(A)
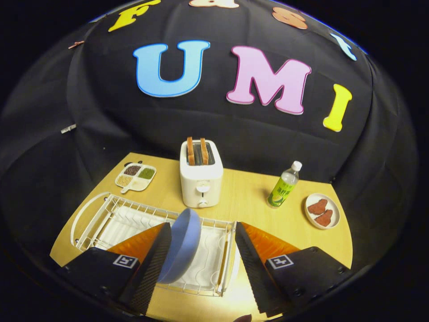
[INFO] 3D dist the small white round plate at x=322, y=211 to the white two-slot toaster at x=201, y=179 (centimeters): 51.8
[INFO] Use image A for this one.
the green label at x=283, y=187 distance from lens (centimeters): 42.8
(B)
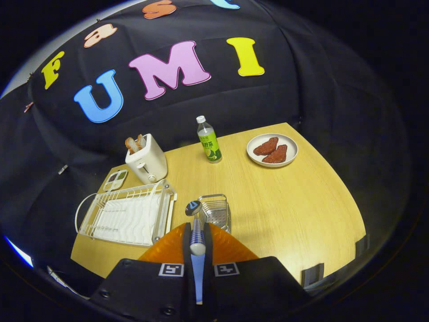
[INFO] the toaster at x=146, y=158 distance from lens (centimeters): 50.6
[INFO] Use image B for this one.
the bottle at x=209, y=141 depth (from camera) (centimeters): 51.6
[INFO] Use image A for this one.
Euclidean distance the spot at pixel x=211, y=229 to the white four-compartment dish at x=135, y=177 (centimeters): 38.8
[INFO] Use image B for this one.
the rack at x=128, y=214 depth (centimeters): 45.1
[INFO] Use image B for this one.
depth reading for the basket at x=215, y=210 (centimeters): 37.9
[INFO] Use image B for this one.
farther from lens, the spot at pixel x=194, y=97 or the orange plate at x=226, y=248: spot at pixel x=194, y=97
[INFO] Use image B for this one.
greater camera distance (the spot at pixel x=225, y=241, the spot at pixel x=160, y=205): spot at pixel x=160, y=205
